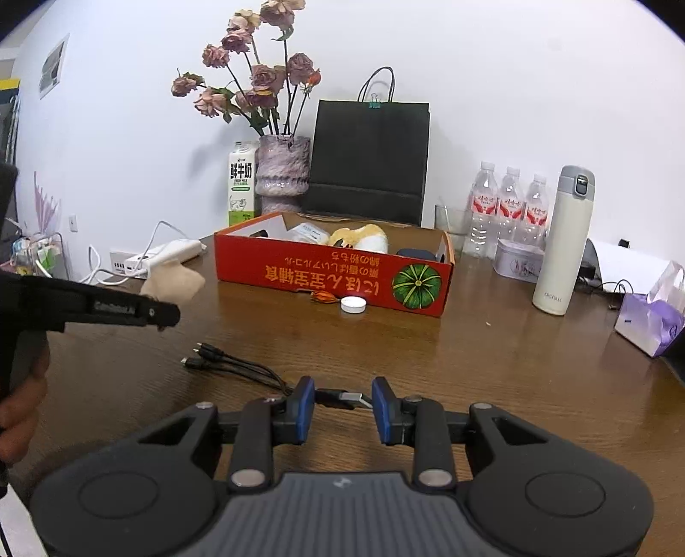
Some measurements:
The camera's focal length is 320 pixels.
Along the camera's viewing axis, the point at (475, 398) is 9.9 inches out.
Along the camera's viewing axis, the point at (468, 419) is 3.5 inches out.
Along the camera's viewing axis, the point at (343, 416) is 9.0 inches out.
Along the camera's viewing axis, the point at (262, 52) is 25.8 inches out.
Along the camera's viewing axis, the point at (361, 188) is 25.6 inches out.
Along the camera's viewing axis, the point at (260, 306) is 15.1 inches out.
